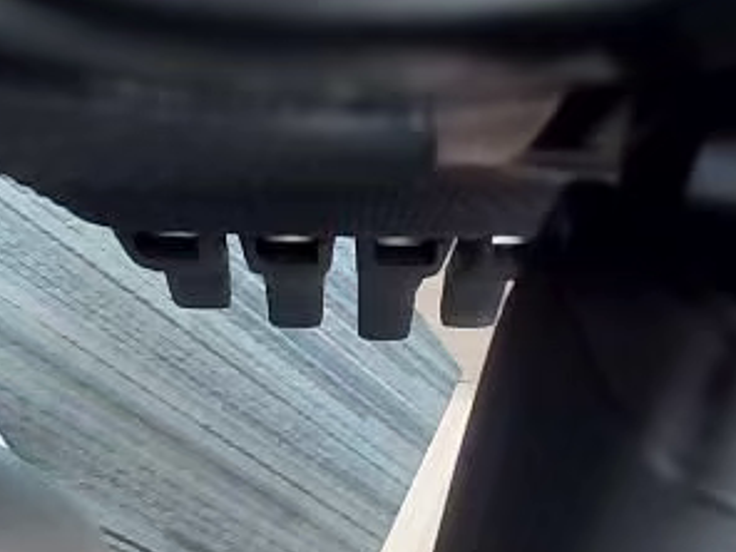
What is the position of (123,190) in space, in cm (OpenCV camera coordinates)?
(-2.2, -0.7, 6.8)

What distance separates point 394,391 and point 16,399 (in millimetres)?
360

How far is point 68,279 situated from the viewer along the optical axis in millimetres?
589

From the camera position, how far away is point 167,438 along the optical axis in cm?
61.4

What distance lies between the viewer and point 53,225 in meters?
0.59

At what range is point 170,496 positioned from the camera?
0.61 meters

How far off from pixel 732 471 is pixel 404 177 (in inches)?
1.29

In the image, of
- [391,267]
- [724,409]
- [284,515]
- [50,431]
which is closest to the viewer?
[724,409]

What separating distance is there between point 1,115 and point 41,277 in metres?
0.57

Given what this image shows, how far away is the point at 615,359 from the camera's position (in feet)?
0.14

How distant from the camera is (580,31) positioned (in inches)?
1.76

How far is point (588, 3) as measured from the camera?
4.4 centimetres

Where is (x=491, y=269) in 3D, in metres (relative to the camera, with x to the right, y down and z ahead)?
(0.019, 0.000, 0.119)

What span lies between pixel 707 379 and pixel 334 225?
48 millimetres

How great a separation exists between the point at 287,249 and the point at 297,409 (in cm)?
59.1

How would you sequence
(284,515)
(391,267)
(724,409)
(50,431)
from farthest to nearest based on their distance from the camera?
1. (284,515)
2. (50,431)
3. (391,267)
4. (724,409)

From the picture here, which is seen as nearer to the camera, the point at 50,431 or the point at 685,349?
the point at 685,349

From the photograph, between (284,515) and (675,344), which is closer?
(675,344)

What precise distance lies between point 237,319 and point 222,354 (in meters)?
0.04

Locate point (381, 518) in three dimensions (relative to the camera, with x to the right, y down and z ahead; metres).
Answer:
(0.013, 0.248, 0.727)

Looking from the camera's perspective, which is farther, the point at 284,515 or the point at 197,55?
the point at 284,515

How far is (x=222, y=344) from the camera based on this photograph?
655 mm

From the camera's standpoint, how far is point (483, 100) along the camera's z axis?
50 mm
